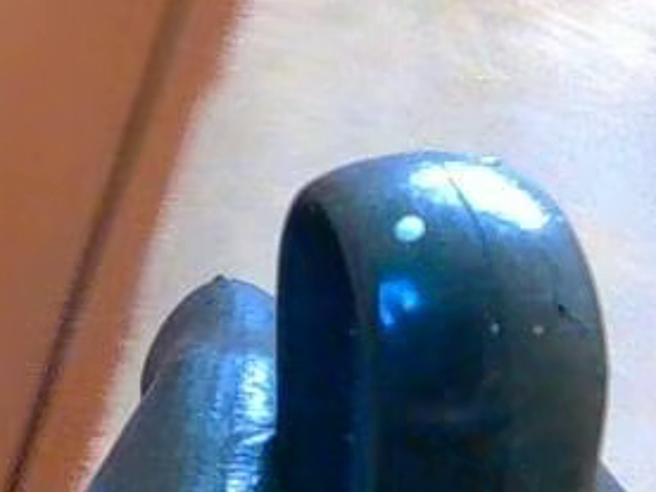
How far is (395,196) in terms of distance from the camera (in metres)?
0.063

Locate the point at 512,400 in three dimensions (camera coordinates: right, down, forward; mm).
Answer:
(11, 9, 59)

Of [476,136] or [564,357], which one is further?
[476,136]

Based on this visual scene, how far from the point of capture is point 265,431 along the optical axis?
0.065 metres

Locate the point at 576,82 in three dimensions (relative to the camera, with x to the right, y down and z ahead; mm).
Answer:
(134, -89, 535)

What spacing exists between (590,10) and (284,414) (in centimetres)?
52.7

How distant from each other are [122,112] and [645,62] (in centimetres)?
29.0

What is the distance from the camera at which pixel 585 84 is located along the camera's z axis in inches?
21.04

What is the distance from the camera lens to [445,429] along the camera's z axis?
5.9 cm

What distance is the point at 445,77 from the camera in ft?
1.789

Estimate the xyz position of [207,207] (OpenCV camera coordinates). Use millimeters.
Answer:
(-69, -21, 542)

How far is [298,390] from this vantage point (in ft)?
0.208

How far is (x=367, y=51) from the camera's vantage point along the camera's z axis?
55.8 cm

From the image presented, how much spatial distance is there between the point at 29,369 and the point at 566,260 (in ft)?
1.638

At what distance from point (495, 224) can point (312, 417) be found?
0.017 meters

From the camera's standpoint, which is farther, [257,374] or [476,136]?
[476,136]

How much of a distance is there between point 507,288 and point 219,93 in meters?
0.517

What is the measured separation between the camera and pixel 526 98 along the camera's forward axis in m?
0.535

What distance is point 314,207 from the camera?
64mm

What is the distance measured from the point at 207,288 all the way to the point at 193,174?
18.22 inches
